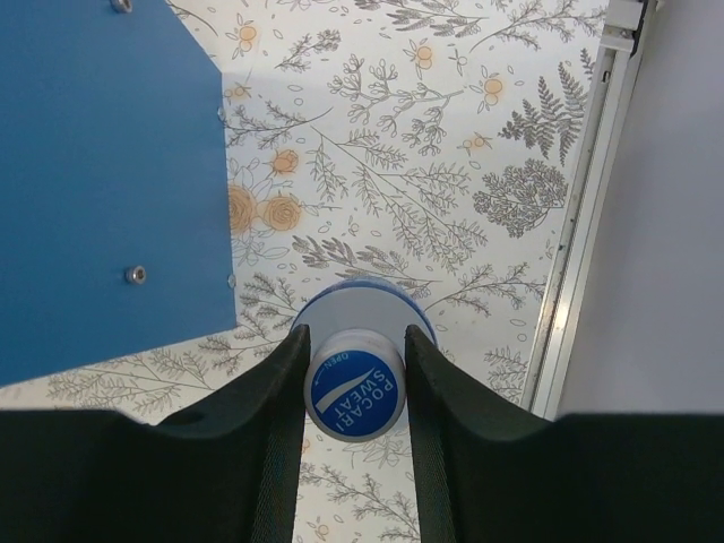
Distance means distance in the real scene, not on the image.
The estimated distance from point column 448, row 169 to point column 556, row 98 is 9.5 cm.
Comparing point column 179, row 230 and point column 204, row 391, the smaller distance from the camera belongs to point column 179, row 230.
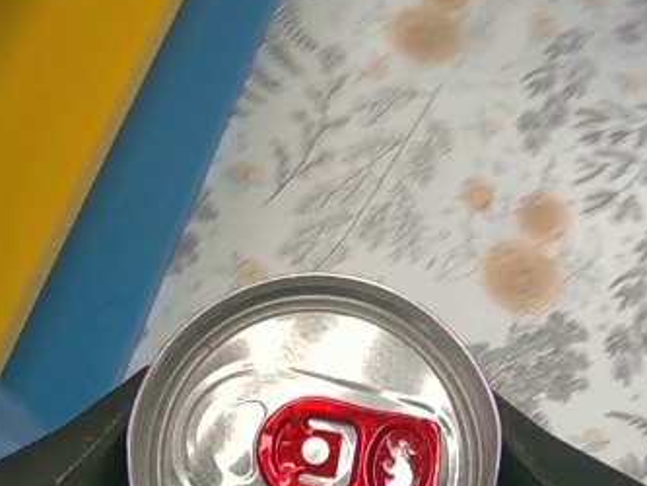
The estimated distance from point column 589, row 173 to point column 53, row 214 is 31.5 cm.
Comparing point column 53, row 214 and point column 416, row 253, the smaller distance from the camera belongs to point column 53, row 214.
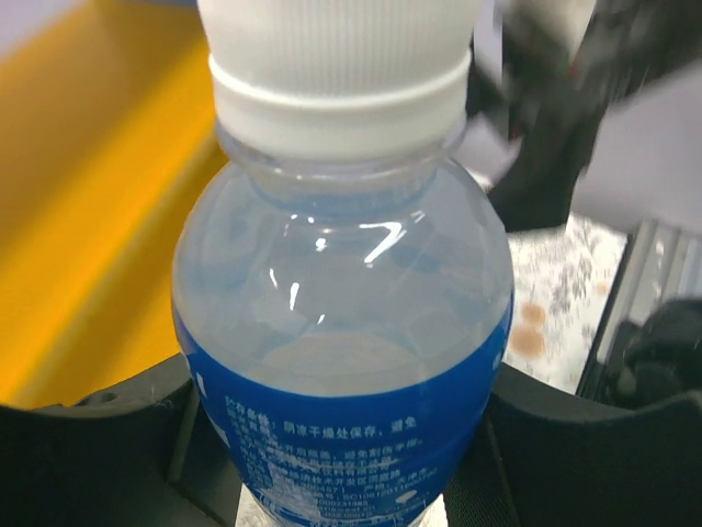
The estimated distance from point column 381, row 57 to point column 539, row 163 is 20.7 cm.
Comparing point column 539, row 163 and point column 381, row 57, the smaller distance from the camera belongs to point column 381, row 57.
